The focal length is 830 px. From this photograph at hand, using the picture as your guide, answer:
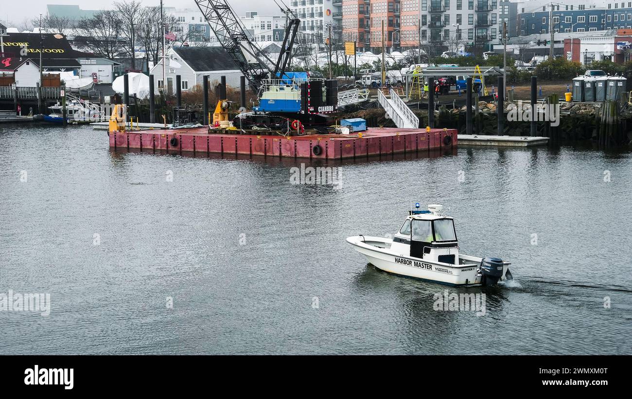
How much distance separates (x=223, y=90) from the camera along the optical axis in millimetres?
76312

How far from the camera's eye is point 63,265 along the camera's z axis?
30391 mm

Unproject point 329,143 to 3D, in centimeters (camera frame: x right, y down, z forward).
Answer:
(88, -369, 5462)

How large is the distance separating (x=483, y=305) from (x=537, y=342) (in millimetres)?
3052

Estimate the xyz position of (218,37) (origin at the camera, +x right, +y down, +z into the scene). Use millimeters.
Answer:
(-7995, -13279, 68438)

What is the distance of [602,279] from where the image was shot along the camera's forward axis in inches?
1073

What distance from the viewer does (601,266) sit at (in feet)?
94.7

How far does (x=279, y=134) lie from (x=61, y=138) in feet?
84.4

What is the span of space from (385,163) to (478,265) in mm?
27466

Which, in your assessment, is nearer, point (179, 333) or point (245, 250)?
point (179, 333)

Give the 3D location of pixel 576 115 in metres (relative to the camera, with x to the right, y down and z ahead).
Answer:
(20.42, -6.56, 65.44)

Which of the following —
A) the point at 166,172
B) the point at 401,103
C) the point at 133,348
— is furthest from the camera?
the point at 401,103

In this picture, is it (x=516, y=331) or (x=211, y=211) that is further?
(x=211, y=211)

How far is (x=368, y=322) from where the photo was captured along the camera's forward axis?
24188 mm

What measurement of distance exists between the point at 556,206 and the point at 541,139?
23737 millimetres

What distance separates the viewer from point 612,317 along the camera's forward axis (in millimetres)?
23844

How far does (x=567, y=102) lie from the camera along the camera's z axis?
235 feet

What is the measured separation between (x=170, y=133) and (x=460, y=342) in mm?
46310

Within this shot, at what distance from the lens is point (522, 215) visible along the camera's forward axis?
37.4 metres

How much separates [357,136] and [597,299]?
3421 cm

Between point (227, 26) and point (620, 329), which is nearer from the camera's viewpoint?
point (620, 329)

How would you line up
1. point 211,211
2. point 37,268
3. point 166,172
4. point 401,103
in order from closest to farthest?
point 37,268 → point 211,211 → point 166,172 → point 401,103

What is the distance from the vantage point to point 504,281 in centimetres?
2658
